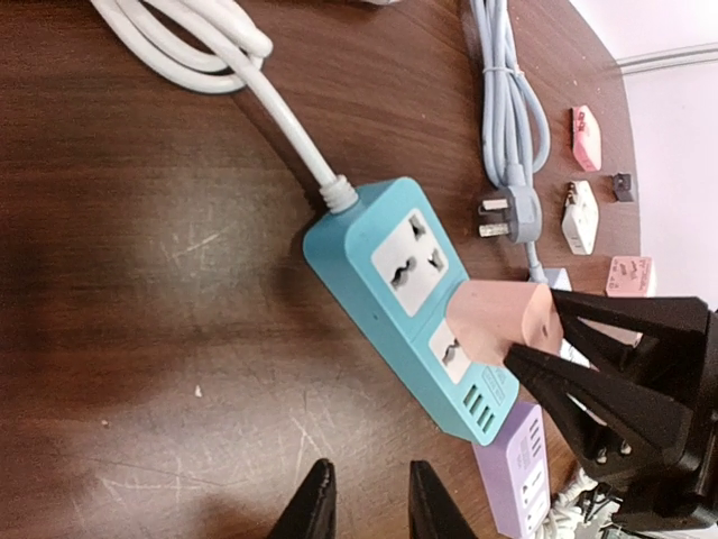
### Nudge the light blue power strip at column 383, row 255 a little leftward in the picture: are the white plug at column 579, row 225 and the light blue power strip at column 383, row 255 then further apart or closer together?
further apart

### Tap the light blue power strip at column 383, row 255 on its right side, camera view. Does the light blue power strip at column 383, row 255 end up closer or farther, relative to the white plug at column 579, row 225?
farther

